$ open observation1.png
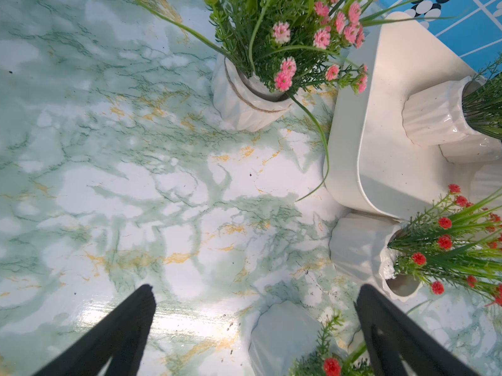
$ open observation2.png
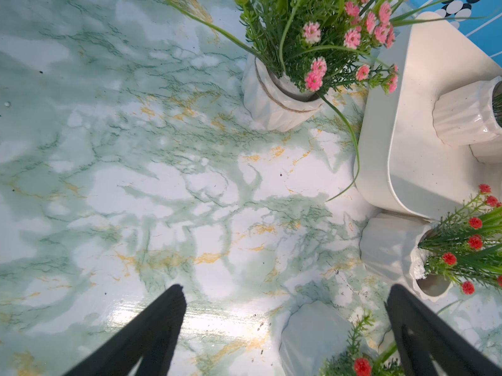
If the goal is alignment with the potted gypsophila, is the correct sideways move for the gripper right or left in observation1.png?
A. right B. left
A

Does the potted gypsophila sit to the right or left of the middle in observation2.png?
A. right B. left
A

